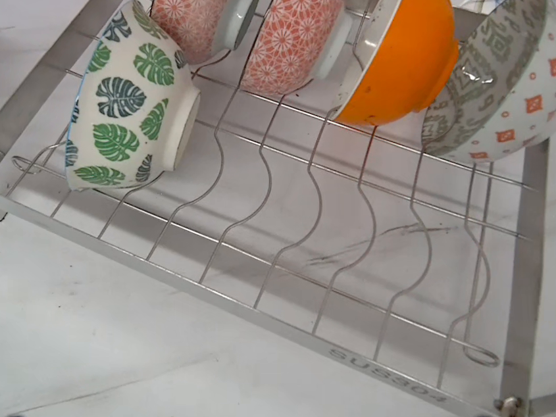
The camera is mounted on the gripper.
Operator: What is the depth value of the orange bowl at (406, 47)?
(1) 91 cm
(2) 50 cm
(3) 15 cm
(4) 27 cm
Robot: 4
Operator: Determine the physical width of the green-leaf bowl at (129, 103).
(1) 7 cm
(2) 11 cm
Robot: 1
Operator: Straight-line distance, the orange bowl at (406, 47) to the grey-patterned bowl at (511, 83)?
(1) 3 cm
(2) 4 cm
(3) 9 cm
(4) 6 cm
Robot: 4
